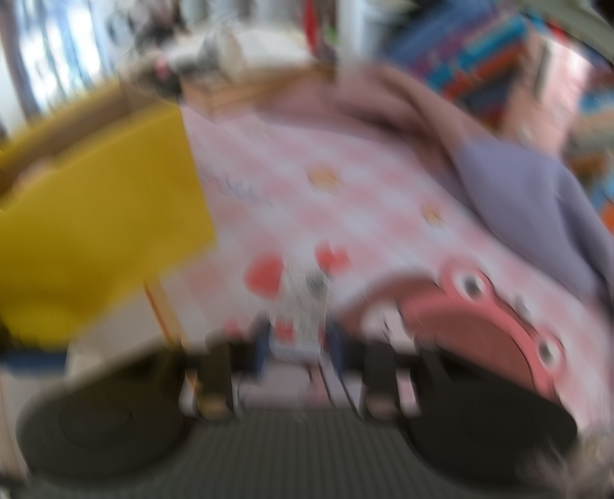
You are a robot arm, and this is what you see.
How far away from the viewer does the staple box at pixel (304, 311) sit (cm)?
14.5 cm

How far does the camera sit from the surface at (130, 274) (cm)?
18.3 cm

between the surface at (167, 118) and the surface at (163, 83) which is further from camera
the surface at (163, 83)

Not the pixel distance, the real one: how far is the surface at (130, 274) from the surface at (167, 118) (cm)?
11.3 cm

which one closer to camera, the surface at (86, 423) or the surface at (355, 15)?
the surface at (86, 423)

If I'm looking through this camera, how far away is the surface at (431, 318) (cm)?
18.0 cm

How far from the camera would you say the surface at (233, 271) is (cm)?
20.9 cm

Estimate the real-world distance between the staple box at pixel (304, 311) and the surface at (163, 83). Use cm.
64.8 cm

